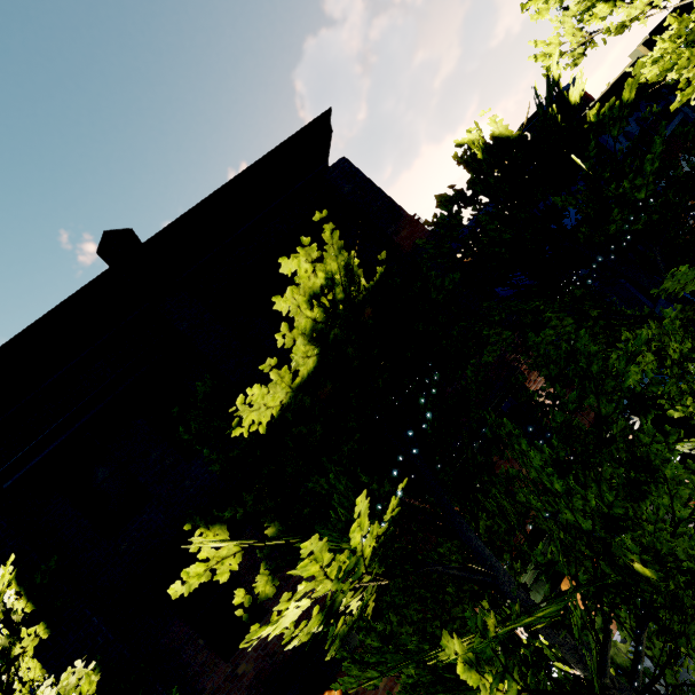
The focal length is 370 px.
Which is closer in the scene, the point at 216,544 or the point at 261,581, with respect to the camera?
the point at 216,544

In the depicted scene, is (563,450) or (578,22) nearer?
(563,450)

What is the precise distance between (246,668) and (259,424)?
5.55 m

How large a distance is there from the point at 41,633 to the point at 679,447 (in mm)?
11167

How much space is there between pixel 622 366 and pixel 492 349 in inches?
118

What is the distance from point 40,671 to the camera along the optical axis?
915 centimetres

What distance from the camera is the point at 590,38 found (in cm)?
1275

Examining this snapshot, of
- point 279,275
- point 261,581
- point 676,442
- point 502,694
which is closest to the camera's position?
point 502,694

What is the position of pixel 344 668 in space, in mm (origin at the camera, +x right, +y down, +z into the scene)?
(-53, 4130, 4725)

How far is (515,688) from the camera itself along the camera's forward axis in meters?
2.64

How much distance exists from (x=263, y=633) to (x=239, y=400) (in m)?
1.74

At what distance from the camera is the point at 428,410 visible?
233 inches

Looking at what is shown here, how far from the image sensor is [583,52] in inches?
520

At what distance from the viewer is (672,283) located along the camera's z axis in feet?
16.0

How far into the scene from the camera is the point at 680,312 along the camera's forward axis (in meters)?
5.34

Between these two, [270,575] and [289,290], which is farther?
[270,575]

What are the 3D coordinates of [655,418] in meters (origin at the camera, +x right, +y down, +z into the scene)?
(7.84, 1.80, 9.32)

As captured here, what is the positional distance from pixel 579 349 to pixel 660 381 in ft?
2.00

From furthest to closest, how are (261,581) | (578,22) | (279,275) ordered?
1. (578,22)
2. (279,275)
3. (261,581)

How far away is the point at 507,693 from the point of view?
8.41ft

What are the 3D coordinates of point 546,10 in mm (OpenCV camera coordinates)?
(6474, -10989, 11931)

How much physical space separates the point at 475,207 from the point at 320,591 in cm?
580

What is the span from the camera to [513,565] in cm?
541
